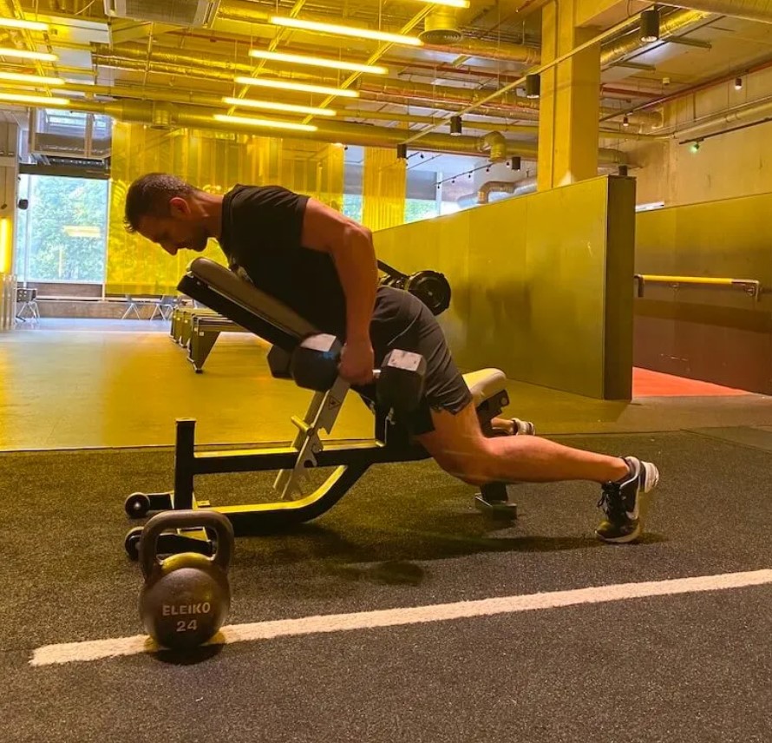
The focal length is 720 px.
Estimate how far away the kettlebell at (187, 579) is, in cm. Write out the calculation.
Edge pixels: (186, 510), (186, 652)
True span ≈ 26.0 cm
Apparent span = 652 - 510 = 142 px
Depth = focal length × true span / apparent span = 720 × 26.0 / 142 = 131.8 cm
